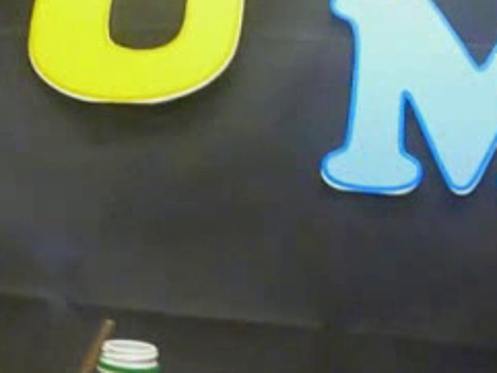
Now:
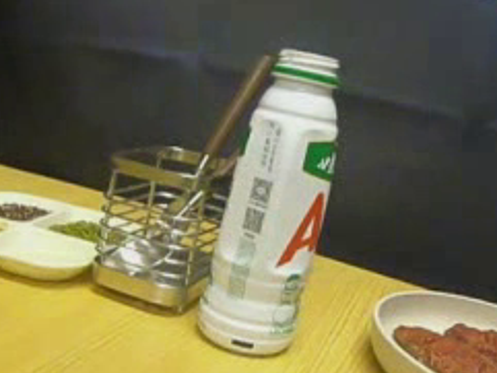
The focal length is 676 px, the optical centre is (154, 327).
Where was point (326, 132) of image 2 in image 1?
out of view
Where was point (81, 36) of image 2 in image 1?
out of view
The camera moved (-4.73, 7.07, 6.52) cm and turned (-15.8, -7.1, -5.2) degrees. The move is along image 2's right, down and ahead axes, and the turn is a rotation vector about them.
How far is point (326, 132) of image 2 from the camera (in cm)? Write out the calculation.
In image 1: out of view, so can't triangulate
Estimated depth: about 35.8 cm
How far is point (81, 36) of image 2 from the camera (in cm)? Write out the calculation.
In image 1: out of view, so can't triangulate
Estimated depth: about 76.7 cm
